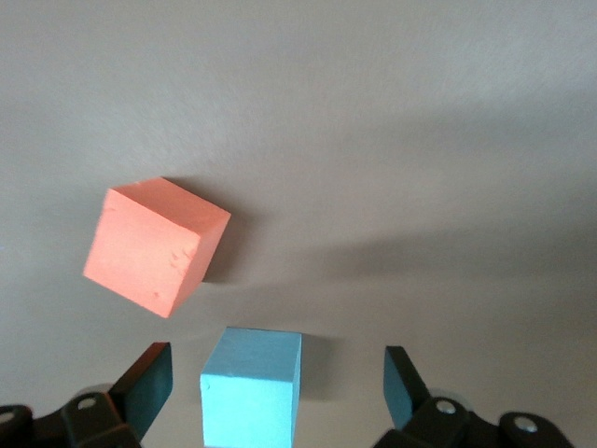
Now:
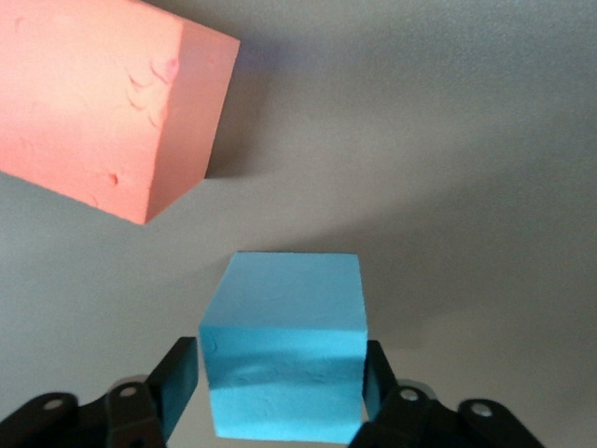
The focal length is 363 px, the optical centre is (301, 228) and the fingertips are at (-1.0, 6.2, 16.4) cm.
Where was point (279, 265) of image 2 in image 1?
[251, 338]
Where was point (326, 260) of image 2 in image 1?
[281, 336]
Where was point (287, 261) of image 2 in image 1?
[256, 336]
